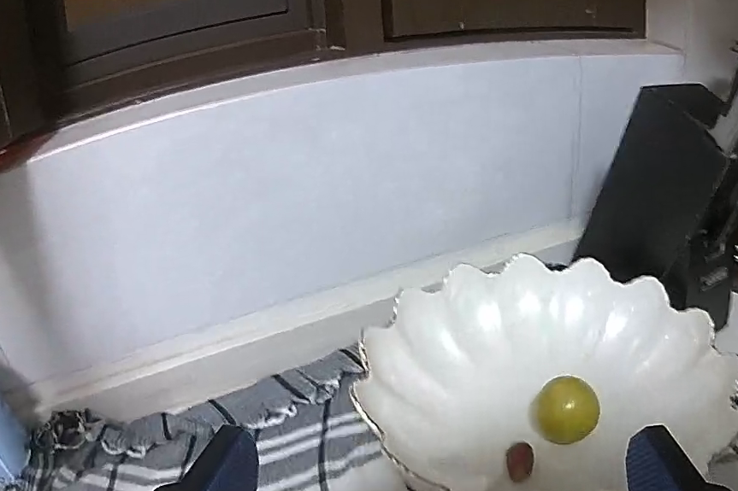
Question: Is the green round fruit seen at (x=564, y=408) small enough across to fit a 0.02 m opening?
Answer: No.

Question: Estimate the camera's range to the white scalloped bowl seen at (x=459, y=365). (Unit: m)
Answer: 0.440 m.

